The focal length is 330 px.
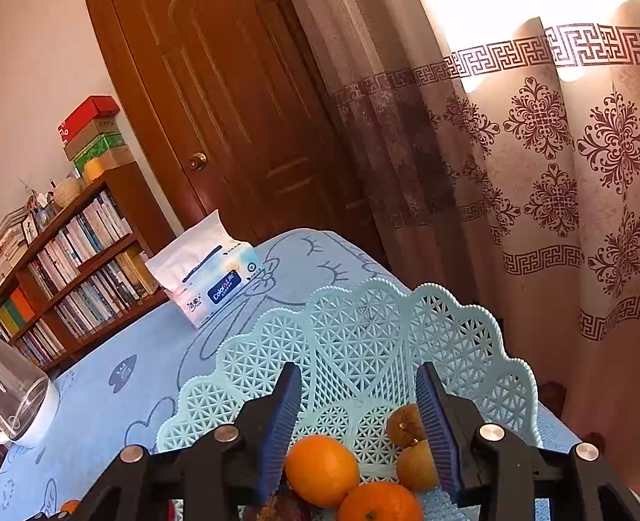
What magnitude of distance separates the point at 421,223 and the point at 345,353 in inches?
30.04

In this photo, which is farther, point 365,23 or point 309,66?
point 309,66

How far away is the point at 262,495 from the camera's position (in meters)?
0.062

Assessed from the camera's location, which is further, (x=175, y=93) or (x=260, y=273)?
(x=175, y=93)

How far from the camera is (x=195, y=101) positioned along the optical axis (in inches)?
44.95

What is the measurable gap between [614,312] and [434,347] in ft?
1.349

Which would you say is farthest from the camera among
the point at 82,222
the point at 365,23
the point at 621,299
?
the point at 82,222

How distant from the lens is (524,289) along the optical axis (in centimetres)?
58.2

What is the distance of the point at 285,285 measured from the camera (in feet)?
1.247

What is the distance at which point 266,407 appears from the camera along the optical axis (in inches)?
3.57

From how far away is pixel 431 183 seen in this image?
86.2 cm

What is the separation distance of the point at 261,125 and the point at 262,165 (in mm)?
164

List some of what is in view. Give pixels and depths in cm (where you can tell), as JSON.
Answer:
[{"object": "glass kettle", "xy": [8, 404]}, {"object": "patterned curtain", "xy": [625, 206], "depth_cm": 27.3}]

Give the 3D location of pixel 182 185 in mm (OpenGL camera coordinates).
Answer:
(-581, 321, -1275)

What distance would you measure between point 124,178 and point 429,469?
1332mm

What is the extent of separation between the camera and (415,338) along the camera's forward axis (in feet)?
0.624

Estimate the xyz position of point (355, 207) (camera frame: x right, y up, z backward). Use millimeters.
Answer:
(145, 223, -1352)

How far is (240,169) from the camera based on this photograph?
1.273 metres
